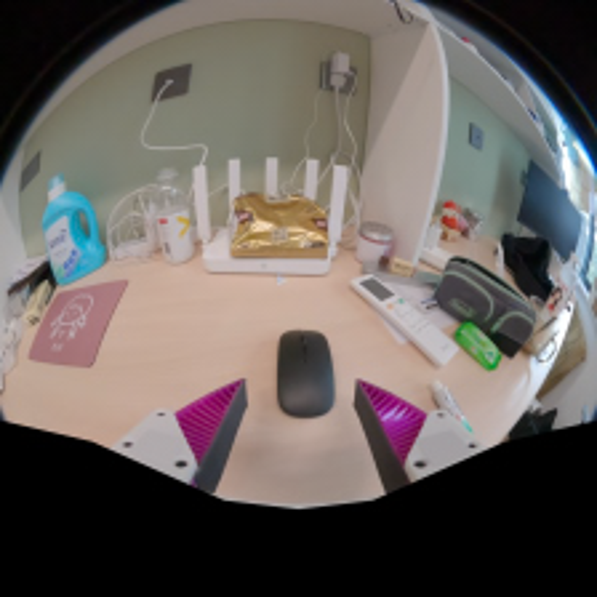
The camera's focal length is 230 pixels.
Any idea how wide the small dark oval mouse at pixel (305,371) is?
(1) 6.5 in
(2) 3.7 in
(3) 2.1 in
(3)
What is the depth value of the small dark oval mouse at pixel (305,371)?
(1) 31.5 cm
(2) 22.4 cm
(2)
